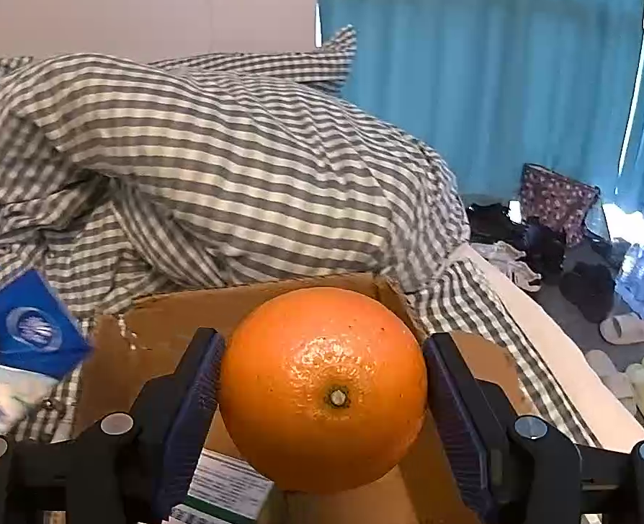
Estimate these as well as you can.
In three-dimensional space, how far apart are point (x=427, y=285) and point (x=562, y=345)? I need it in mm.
185 mm
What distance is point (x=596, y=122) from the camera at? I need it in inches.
68.1 in
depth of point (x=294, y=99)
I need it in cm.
50.2 cm
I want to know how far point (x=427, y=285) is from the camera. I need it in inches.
20.0 in
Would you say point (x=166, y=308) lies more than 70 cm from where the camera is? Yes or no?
No
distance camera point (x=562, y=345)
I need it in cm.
47.4 cm
